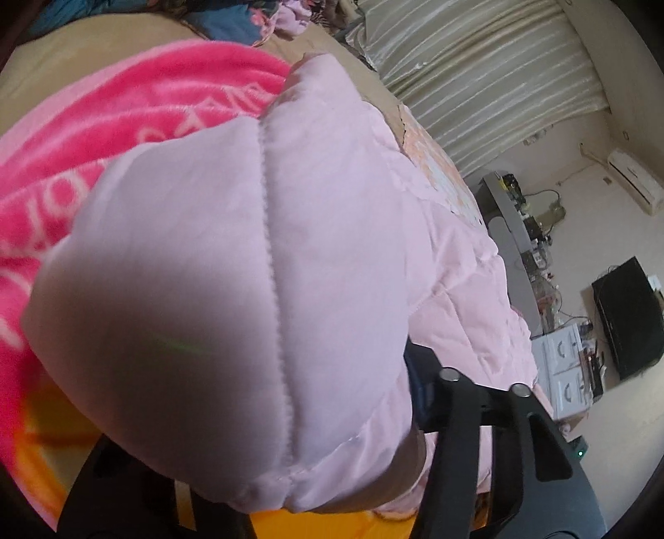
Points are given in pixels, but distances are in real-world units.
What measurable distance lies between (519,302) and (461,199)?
37.25 inches

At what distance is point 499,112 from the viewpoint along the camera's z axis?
167.7cm

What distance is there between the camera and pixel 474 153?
2.070 m

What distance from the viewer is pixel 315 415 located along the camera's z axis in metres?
0.052

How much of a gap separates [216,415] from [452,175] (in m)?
1.280

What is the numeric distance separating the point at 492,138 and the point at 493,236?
39.85 inches

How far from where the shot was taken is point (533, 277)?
1.545m

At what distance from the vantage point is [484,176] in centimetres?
224.6

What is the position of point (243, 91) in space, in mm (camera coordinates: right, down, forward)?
(-100, -198, 230)

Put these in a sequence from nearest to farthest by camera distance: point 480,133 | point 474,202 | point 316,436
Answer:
1. point 316,436
2. point 474,202
3. point 480,133

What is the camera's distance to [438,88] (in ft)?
5.588

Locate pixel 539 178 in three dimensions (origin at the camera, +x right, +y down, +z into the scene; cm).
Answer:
(228.3, -94.1, 199.4)

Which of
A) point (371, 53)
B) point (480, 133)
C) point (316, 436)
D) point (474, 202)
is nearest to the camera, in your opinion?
point (316, 436)

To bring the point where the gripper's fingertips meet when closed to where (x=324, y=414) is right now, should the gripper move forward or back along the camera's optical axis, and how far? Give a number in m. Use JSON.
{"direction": "back", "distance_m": 0.078}

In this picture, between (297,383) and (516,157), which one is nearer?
(297,383)

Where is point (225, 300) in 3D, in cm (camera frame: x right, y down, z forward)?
(-2.2, 0.7, 5.0)

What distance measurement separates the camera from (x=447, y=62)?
1.488 metres

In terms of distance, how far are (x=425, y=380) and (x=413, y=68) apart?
2.393 meters

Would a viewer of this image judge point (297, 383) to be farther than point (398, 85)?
No

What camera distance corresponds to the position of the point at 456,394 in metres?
0.063

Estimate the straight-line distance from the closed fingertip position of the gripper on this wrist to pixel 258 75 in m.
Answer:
0.322

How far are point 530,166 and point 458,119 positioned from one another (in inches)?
39.00

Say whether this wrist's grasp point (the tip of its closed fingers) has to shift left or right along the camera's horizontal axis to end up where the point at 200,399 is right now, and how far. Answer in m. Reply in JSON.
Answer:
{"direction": "left", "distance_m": 0.028}

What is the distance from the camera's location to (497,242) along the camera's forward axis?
173.3 centimetres

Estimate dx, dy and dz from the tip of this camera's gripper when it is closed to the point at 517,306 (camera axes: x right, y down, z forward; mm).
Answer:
(1200, 237, 1185)

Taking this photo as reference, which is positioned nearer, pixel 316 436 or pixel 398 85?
pixel 316 436

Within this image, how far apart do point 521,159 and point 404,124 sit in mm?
2117
